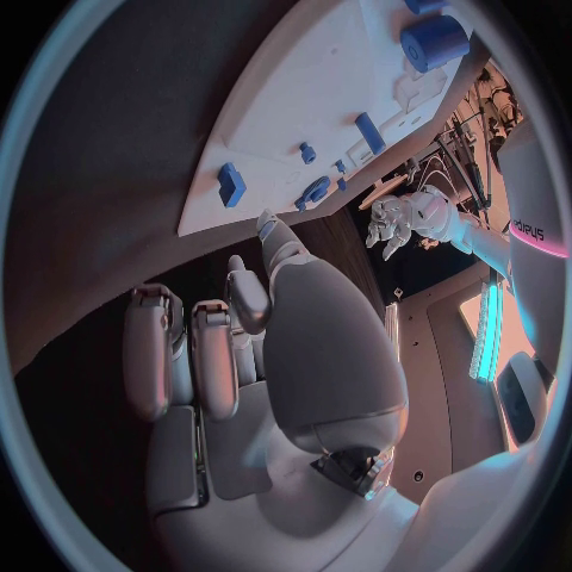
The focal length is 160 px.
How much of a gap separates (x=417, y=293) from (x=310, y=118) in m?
3.24

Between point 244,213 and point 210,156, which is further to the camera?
point 244,213

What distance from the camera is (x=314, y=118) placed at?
0.10 meters

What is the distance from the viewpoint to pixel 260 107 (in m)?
0.07

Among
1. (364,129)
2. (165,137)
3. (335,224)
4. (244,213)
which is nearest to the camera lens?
(165,137)

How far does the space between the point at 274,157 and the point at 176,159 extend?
0.08 meters

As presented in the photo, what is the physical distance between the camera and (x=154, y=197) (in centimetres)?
9.8

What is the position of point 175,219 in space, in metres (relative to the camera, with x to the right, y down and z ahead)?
(-0.111, -0.056, 0.142)

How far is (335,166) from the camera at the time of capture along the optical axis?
0.811 ft

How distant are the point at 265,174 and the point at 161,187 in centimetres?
10.9

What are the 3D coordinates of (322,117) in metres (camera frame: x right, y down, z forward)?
(0.034, -0.111, 0.102)

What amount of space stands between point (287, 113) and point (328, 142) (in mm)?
86

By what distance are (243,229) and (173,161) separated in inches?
8.21

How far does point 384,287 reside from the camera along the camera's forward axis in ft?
8.14

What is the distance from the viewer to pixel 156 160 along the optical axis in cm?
7.5

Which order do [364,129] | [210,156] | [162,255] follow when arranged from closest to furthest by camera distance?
[210,156] < [364,129] < [162,255]

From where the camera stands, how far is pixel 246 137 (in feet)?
0.28

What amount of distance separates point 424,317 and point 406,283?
70.9 centimetres

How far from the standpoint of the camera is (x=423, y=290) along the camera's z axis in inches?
85.41

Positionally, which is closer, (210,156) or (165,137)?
(165,137)

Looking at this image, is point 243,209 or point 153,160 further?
point 243,209

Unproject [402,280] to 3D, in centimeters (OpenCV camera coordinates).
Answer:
(211.0, -7.3, 234.3)

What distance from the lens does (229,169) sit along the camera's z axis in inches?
4.49
